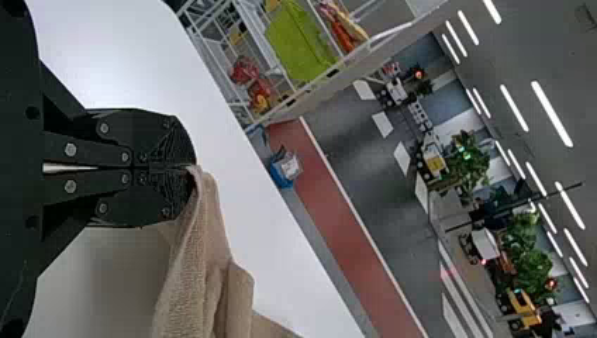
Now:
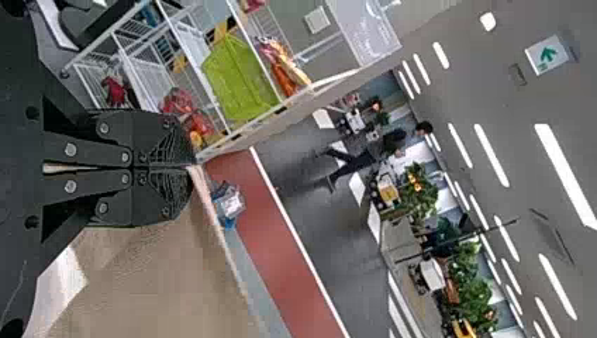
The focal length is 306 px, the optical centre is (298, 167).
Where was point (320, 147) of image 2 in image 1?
[363, 118]
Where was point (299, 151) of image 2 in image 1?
[344, 122]
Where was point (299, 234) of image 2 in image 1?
[350, 198]
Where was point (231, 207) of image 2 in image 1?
[290, 169]
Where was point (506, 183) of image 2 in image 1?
[569, 143]
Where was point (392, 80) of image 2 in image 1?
[434, 46]
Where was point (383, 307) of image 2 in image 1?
[436, 274]
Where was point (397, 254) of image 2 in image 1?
[447, 223]
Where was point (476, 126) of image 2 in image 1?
[533, 83]
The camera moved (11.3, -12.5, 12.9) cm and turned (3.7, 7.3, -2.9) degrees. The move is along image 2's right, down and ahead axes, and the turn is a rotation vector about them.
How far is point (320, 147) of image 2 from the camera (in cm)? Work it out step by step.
Match in image 1: (363, 118)
Lens distortion: small
Corrected for the turn = (363, 118) rotated by (-3.7, -7.3, 2.9) degrees = (325, 141)
Shift in y = 141 - 147 = -6 px, too small to triangulate
Depth: about 586.5 cm
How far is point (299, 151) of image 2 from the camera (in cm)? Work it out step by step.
Match in image 1: (344, 122)
Lens distortion: small
Corrected for the turn = (344, 122) rotated by (-3.7, -7.3, 2.9) degrees = (306, 144)
Shift in x = 306 - 299 = 7 px, too small to triangulate
Depth: about 453.8 cm
